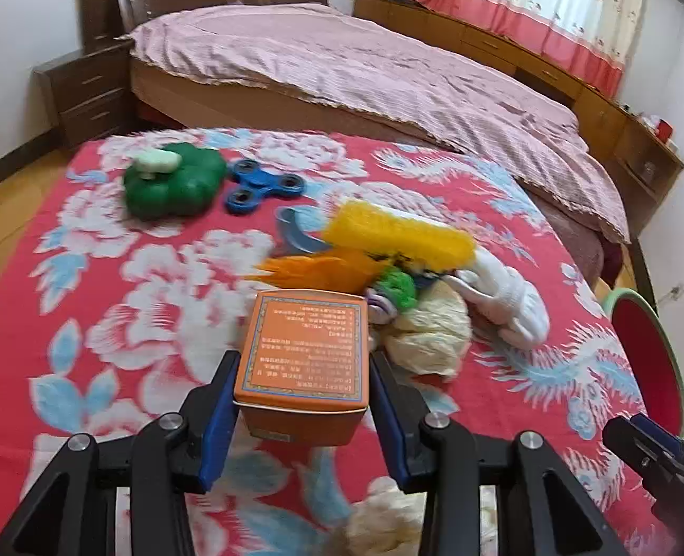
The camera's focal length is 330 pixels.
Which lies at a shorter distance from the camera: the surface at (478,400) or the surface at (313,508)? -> The surface at (313,508)
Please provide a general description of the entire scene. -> The scene is a bedroom in which a surface covered by a floral cloth holds an assortment of small objects, many of them gathered in a pile. A black gripper holds a box in the foreground. A bed with a pink cover, wooden furniture and a curtained window appear in the background.
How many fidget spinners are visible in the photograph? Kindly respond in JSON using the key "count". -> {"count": 1}
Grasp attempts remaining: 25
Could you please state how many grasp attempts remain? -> 25 grasp attempts.
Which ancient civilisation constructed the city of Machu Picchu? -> The Inca civilisation.
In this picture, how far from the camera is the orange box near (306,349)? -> 4.3 in
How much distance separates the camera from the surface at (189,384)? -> 6.0 in
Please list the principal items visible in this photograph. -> The photograph shows a box, a fidget spinner, a green pepper-shaped object, crumpled pale paper, a white bundled fabric item, several colourful objects, a patterned cloth, a bed and black gripper fingers.
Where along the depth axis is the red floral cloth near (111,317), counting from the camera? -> 6.4 in
